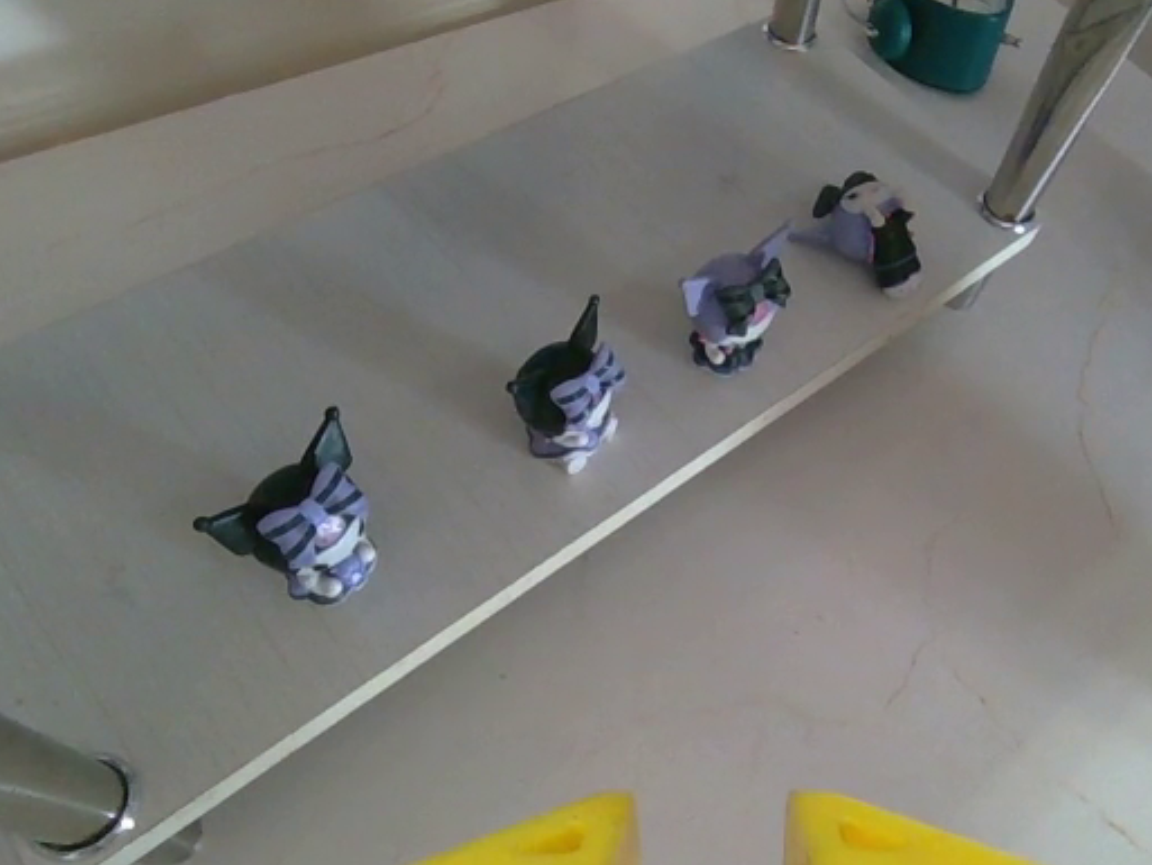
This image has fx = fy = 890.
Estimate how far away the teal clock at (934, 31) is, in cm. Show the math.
True size ≈ 8.5 cm
Opposite edges: (870, 31), (1004, 31)
Apparent size = 1004 - 870 = 134 px
Distance from the camera = focal length × true size / apparent size = 890 × 8.5 / 134 = 56.5 cm
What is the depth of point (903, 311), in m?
0.41
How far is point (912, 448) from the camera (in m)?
0.45
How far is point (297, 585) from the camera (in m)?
0.29
